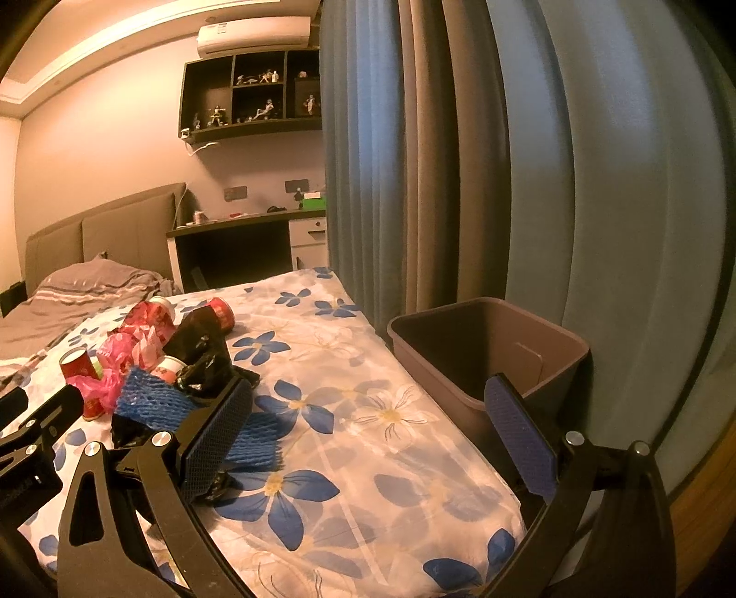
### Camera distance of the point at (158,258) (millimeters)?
Around 1466 mm.

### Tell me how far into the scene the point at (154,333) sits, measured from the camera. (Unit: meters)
Around 0.272 m.

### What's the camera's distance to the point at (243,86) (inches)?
Around 52.0 in.

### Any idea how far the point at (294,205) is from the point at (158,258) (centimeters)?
Around 105.5 cm.

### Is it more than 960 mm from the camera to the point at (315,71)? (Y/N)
Y.

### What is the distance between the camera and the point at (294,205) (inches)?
Around 78.0 in.

